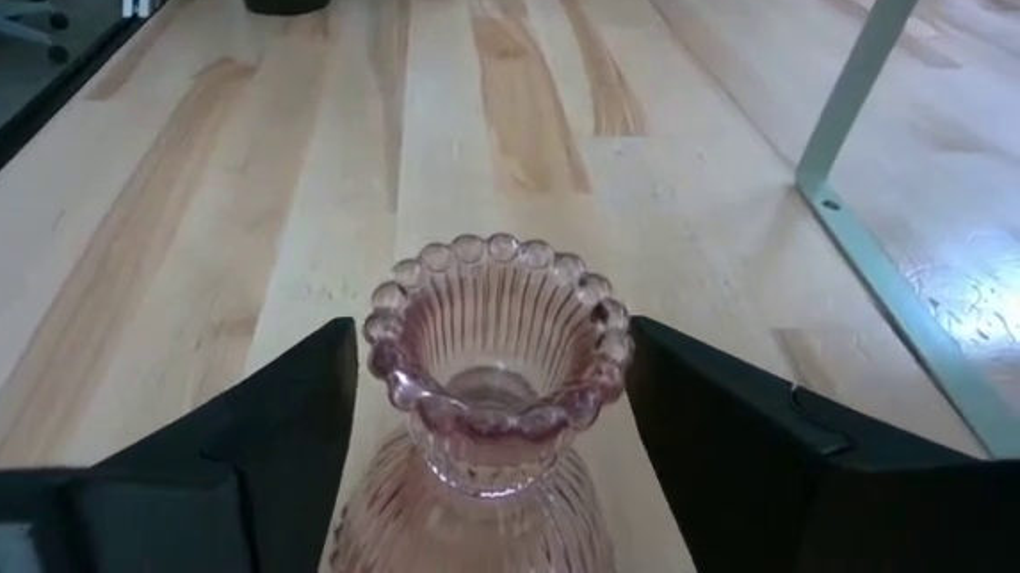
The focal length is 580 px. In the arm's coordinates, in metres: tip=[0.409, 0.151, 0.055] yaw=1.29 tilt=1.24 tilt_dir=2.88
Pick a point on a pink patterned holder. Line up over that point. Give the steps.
Pink patterned holder: at (495, 326)
Going straight down, the gripper lands at: (504, 350)
Error right in the picture ≈ -0.001 m
Error up in the picture ≈ -0.003 m
Picture right, in the arm's axes = (cos(yaw), sin(yaw)) = (cos(1.29), sin(1.29)) = (0.277, 0.961)
Picture up, in the arm's axes = (-sin(yaw), cos(yaw)) = (-0.961, 0.277)
Move = error right × picture right + error up × picture up = -0.001 × (0.277, 0.961) + (-0.003) × (-0.961, 0.277) = (0.003, -0.002) m
Target = tip + move = (0.409, 0.151) + (0.003, -0.002) = (0.412, 0.149) m
Distance to move = √(0.003² + (-0.002)²) = 0.004 m
Lined up before the move (within 0.02 m)? 0.004 < 0.02, so yes
